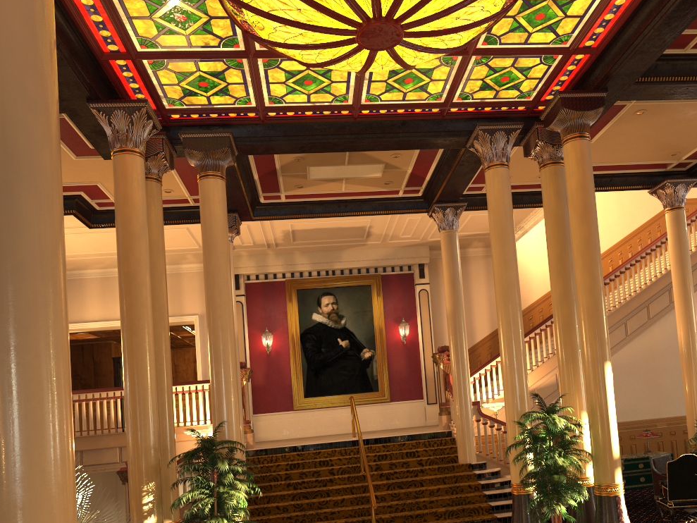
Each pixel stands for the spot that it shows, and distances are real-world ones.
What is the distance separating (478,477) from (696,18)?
7497 millimetres

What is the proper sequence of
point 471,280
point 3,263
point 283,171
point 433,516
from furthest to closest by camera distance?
point 471,280, point 283,171, point 433,516, point 3,263

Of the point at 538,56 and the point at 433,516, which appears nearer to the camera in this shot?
the point at 538,56

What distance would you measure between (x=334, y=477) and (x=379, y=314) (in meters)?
6.32

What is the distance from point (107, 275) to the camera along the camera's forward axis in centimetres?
1656

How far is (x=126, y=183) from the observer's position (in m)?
7.60

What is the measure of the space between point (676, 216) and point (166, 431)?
9.68m

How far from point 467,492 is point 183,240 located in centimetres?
863

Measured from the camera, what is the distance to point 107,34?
7.02 meters

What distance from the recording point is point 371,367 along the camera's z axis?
16.1m

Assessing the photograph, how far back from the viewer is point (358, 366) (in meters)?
16.1

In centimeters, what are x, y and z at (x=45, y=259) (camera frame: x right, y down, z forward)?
(-121, 1, 259)

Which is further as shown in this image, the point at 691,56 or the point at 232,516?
the point at 691,56

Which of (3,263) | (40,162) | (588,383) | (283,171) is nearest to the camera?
(3,263)

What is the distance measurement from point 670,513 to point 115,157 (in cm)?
865

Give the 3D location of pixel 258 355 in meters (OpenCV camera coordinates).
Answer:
(-2.30, 2.45, 16.01)

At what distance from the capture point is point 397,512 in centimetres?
971

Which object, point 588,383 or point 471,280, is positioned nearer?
point 588,383

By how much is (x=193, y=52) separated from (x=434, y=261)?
10.8m

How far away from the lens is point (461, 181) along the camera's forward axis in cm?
1090

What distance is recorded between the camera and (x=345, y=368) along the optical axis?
1602 centimetres

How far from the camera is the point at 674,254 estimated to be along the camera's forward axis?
11.3 m

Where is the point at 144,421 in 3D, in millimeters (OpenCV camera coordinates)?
(-2298, 1810, 6957)
